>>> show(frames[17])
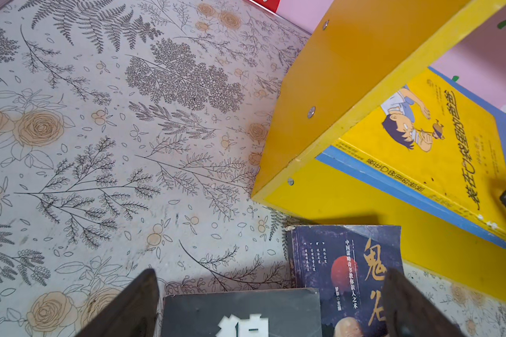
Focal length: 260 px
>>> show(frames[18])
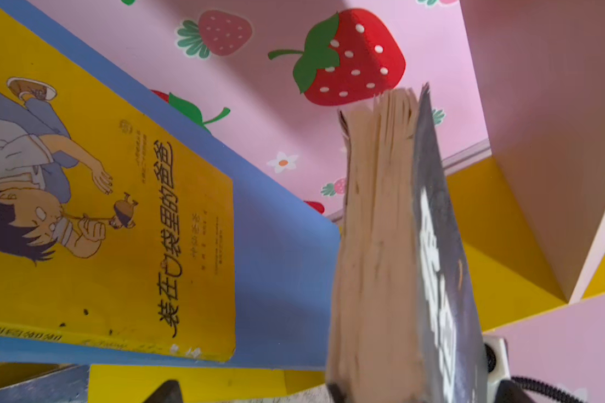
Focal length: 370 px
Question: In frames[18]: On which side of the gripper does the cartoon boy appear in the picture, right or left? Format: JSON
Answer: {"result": "left"}

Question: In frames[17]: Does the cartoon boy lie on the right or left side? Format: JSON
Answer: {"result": "right"}

